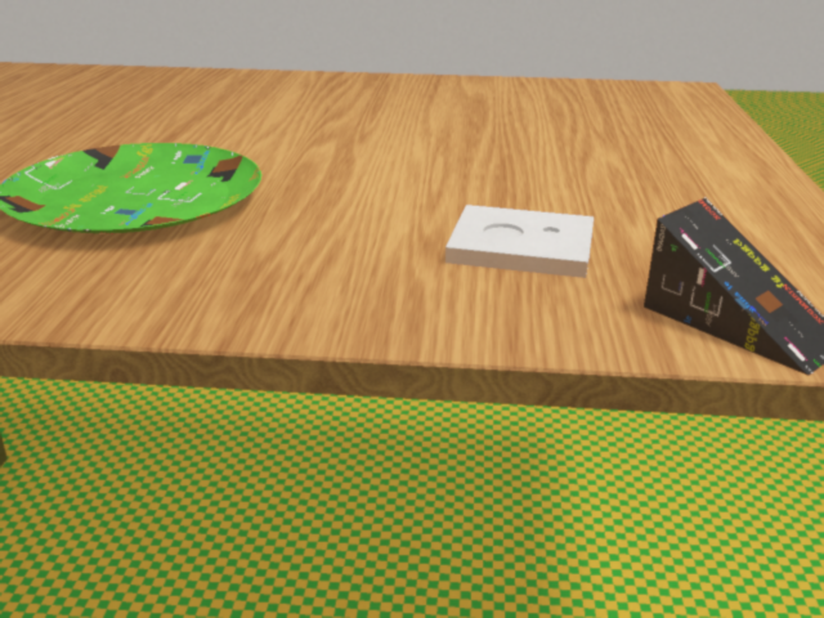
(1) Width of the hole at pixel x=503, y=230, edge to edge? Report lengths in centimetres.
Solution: 3.4
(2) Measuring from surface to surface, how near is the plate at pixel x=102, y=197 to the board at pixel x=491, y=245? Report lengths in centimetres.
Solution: 19.4
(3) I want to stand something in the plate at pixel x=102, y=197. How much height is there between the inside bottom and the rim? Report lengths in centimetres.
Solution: 1.6
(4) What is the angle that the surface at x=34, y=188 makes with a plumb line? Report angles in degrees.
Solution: 67
